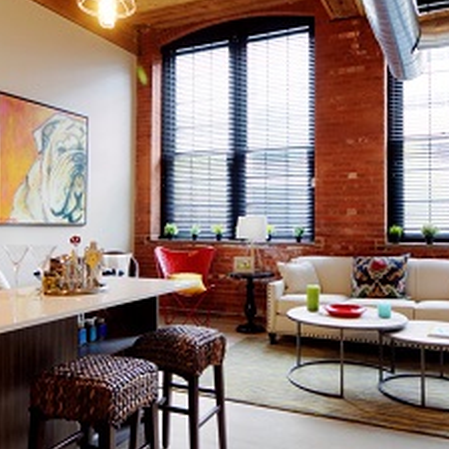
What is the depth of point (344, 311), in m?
3.876
